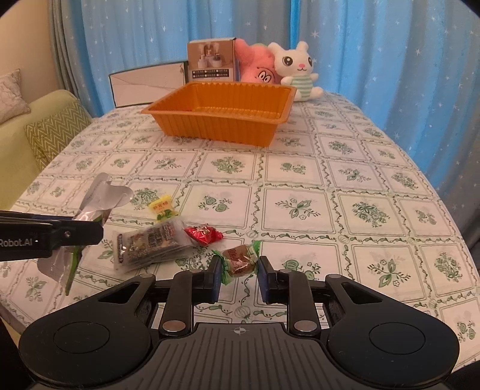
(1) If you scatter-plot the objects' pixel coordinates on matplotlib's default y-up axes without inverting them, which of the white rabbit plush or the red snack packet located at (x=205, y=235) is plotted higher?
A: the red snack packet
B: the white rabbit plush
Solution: A
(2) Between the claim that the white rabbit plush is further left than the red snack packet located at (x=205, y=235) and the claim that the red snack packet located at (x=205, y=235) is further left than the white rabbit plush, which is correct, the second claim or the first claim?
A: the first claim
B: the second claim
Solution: B
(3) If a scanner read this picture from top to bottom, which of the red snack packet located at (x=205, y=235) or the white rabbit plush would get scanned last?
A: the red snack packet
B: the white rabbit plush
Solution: A
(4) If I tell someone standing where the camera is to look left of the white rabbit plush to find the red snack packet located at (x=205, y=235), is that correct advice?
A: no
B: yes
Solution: B
